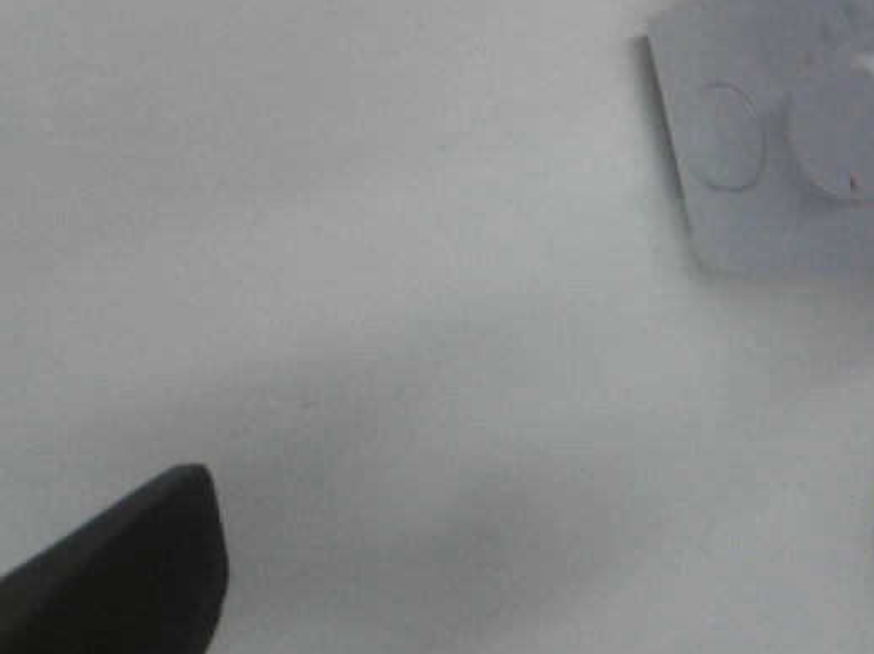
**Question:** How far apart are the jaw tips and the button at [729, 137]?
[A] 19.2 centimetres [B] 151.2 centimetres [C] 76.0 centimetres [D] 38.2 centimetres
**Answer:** [A] 19.2 centimetres

